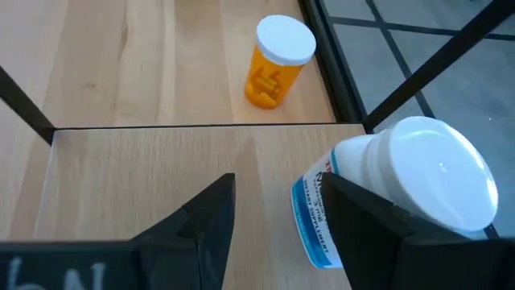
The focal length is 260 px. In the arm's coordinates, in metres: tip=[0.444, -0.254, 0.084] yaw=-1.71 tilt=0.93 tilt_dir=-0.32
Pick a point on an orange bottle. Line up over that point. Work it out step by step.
Orange bottle: at (285, 47)
Spot straight below the gripper: (258, 216)
Gap right in the image ~ 0.012 m
Gap up in the image ~ 0.113 m
Image right, in the arm's axes = (cos(yaw), sin(yaw)) = (cos(-1.71), sin(-1.71)) = (-0.139, -0.990)
Image up, in the arm's axes = (-sin(yaw), cos(yaw)) = (0.990, -0.139)
Move = gap right * image right + gap up * image up = 0.012 * (-0.139, -0.990) + 0.113 * (0.990, -0.139) = (0.110, -0.028) m
Goal = tip + move = (0.444, -0.254) + (0.110, -0.028) = (0.554, -0.282) m
Distance to move = sqrt(0.110**2 + (-0.028)**2) = 0.114 m
Lined up before moving (within 0.02 m)? 0.114 >= 0.02, so no
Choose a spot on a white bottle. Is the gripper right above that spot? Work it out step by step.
White bottle: at (415, 163)
Spot straight below the gripper: (258, 216)
Gap right in the image ~ 0.028 m
Gap up in the image ~ -0.005 m (as if seen from straight overhead; perspective puts the point's pixel above the landing spot)
Image right, in the arm's axes = (cos(yaw), sin(yaw)) = (cos(-1.71), sin(-1.71)) = (-0.139, -0.990)
Image up, in the arm's axes = (-sin(yaw), cos(yaw)) = (0.990, -0.139)
Move = gap right * image right + gap up * image up = 0.028 * (-0.139, -0.990) + (-0.005) * (0.990, -0.139) = (-0.009, -0.027) m
Goal = tip + move = (0.444, -0.254) + (-0.009, -0.027) = (0.435, -0.281) m
Distance to move = sqrt((-0.009)**2 + (-0.027)**2) = 0.028 m
Lined up (within 0.02 m)? 0.028 >= 0.02, so no
